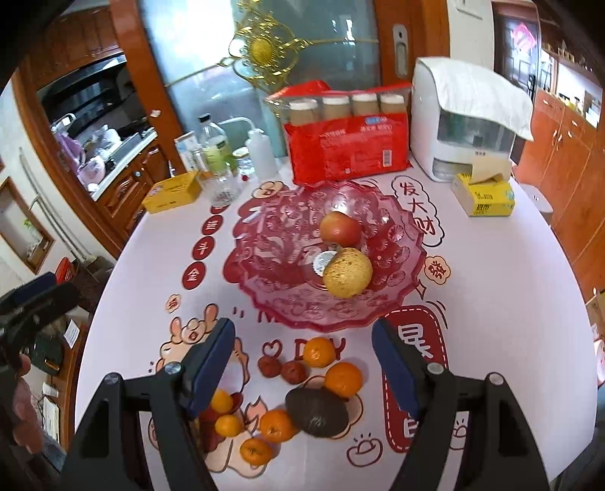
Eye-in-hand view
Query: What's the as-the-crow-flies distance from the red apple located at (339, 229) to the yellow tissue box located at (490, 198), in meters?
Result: Roughly 0.341 meters in a straight line.
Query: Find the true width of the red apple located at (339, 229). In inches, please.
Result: Somewhere near 2.6 inches.
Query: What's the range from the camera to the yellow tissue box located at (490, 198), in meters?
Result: Maybe 0.348 meters.
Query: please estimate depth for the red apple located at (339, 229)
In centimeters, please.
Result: Maybe 34.5 centimeters.
